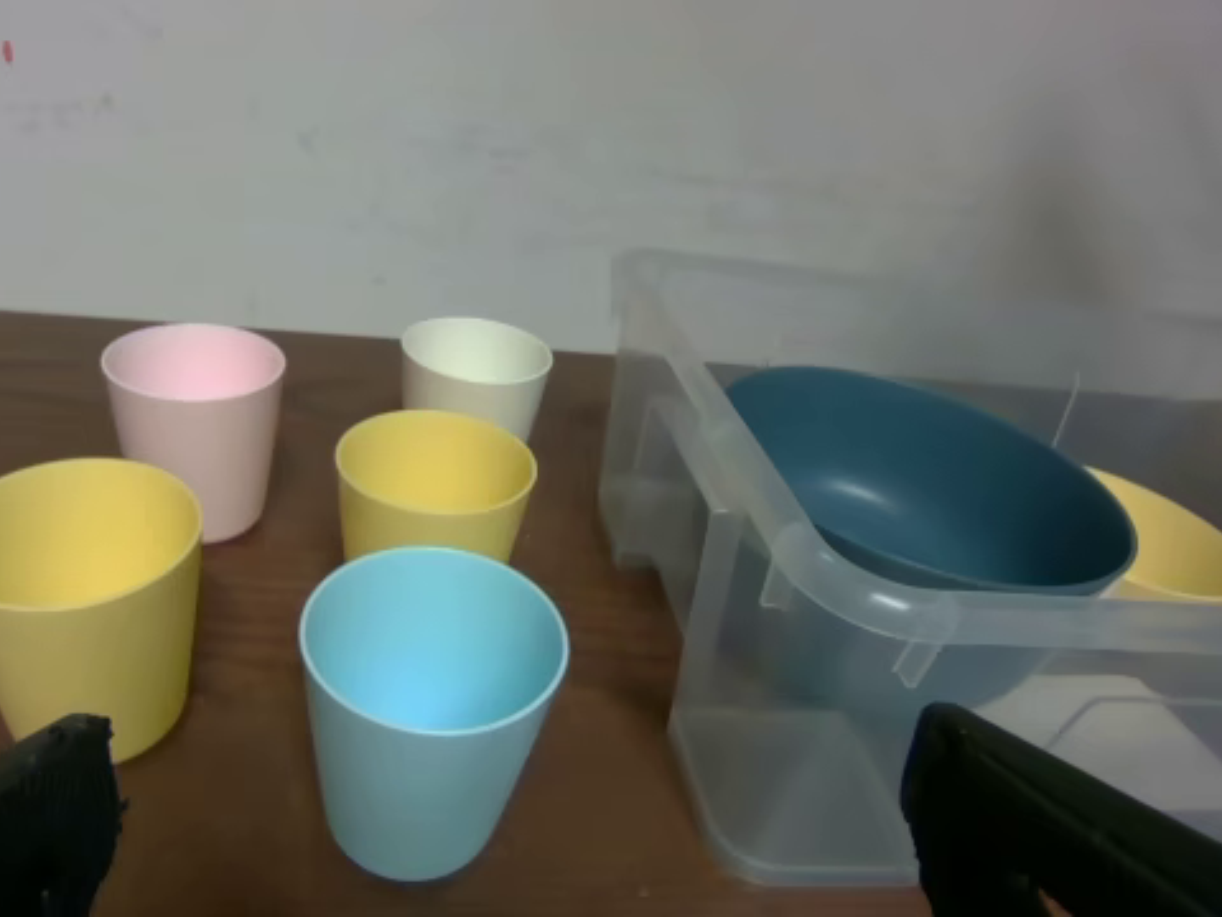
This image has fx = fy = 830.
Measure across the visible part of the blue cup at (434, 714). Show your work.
Real span ~ 6.1 cm
Edges: (311, 714), (543, 714)
Apparent span = 543 - 311 = 232 px
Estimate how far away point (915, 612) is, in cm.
18.7
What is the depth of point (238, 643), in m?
0.33
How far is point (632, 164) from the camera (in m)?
0.56
